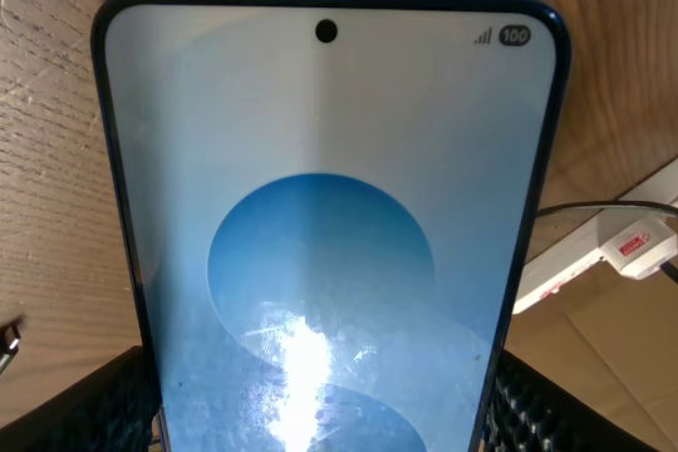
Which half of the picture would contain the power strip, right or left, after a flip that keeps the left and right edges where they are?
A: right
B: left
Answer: A
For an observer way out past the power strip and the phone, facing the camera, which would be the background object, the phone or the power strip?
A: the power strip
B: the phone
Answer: B
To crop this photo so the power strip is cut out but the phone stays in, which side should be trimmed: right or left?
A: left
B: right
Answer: B
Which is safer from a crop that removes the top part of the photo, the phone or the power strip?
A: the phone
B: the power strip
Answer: B
